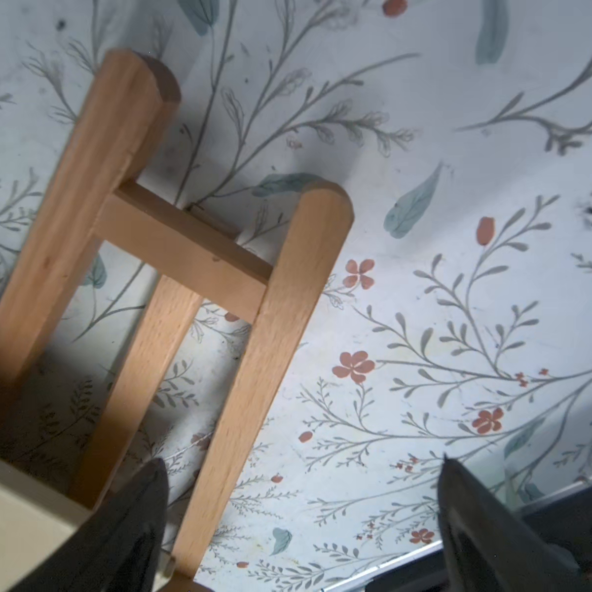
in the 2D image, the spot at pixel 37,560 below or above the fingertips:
Below.
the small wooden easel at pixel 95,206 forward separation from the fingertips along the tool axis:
1.9 in.
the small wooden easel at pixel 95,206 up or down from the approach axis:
Up.
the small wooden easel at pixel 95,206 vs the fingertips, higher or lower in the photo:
Higher.
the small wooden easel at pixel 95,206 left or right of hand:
Left.
